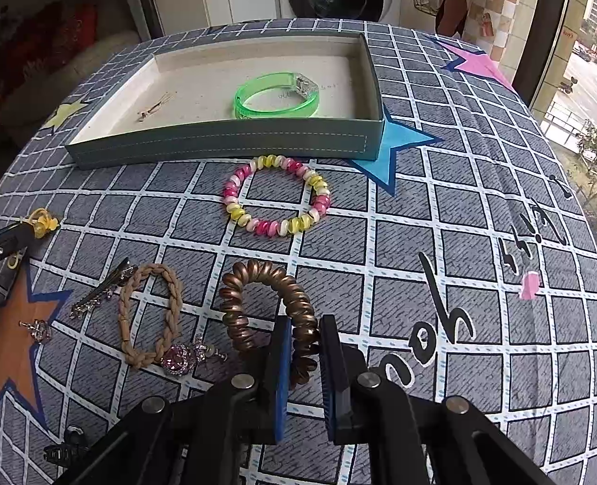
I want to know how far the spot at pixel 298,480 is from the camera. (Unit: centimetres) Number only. 10.4
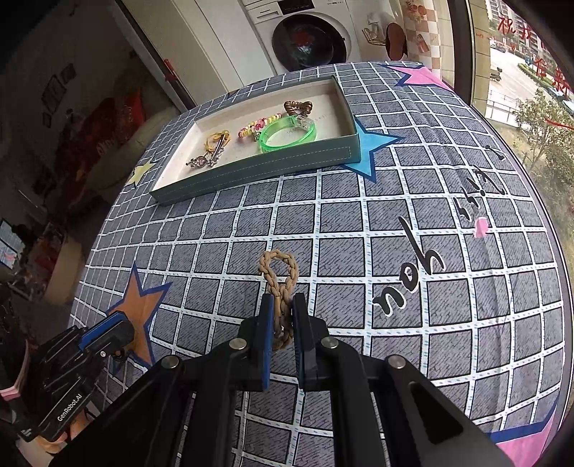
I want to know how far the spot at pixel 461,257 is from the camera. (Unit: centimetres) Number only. 13.3
